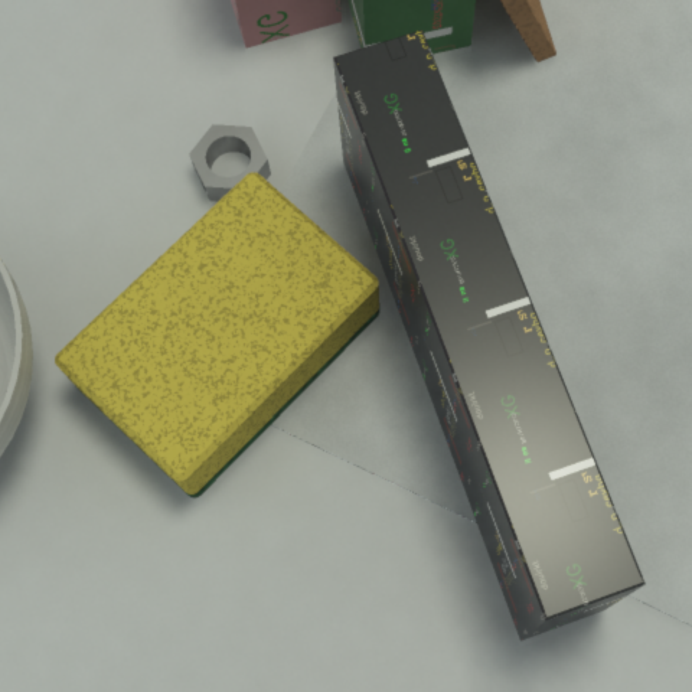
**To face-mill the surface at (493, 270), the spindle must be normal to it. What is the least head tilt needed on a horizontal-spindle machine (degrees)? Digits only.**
90

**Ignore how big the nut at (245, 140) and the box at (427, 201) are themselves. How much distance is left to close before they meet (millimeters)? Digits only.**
28

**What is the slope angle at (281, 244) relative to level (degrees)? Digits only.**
0

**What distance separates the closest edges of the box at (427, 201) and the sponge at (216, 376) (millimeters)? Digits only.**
6

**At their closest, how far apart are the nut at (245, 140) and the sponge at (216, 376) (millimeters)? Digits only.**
5

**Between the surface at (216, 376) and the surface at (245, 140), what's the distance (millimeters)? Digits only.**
101

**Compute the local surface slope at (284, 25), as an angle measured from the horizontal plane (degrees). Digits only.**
90

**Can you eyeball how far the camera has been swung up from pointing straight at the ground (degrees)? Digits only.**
17

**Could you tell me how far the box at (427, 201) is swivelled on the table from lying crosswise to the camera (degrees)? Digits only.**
71

